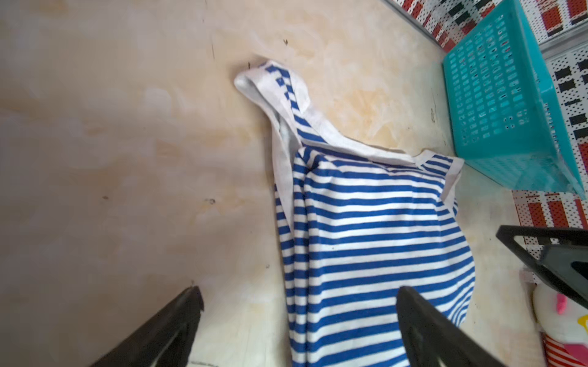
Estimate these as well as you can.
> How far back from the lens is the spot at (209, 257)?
In camera coordinates, the spot at (209, 257) has a depth of 11.3 cm.
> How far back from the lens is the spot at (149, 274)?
In camera coordinates, the spot at (149, 274) has a depth of 9.8 cm.
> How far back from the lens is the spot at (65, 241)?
In camera coordinates, the spot at (65, 241) has a depth of 8.5 cm.
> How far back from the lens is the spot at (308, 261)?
In camera coordinates, the spot at (308, 261) has a depth of 13.6 cm.
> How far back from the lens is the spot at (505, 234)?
In camera coordinates, the spot at (505, 234) has a depth of 23.1 cm.
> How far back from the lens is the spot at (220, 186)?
In camera coordinates, the spot at (220, 186) has a depth of 12.4 cm.
